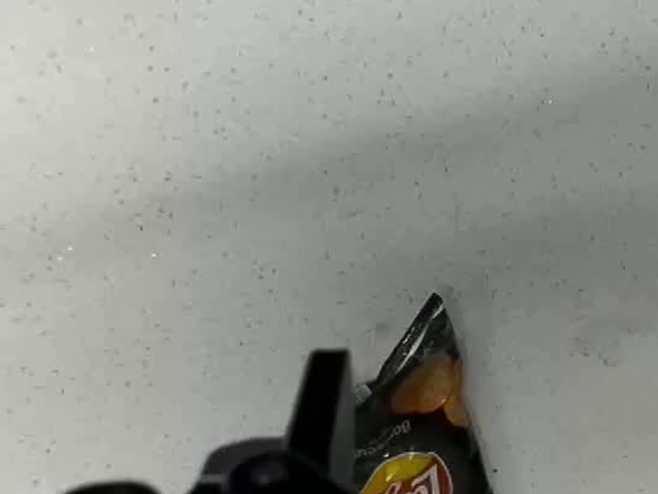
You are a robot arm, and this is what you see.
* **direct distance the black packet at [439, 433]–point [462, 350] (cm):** 5
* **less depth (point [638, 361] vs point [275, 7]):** point [275, 7]
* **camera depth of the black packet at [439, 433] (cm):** 51
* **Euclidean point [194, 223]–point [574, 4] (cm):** 24
